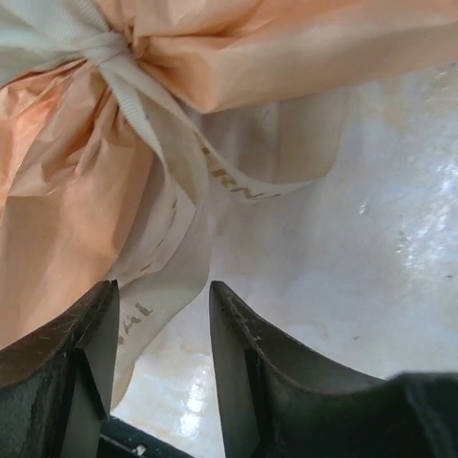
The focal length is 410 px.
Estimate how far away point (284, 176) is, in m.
0.164
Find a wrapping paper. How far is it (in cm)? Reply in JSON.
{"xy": [30, 197], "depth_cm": 14.0}
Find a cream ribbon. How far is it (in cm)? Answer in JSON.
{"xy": [38, 33], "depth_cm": 13.0}
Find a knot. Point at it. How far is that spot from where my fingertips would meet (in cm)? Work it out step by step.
Where the fingertips would meet: pixel (161, 288), depth ≈ 14.9 cm
Knot: pixel (102, 47), depth ≈ 12.5 cm
Forward = object depth - fingertip depth = 12.5 - 14.9 = -2.4 cm
Right of the fingertips ≈ -1.7 cm
Down from the fingertips ≈ -7.7 cm
Straight-line distance = √(forward² + right² + down²) = √((-2.4)² + (-1.7)² + (-7.7)²) = 8.2 cm
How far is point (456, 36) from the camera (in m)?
0.097
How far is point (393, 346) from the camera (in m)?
0.167
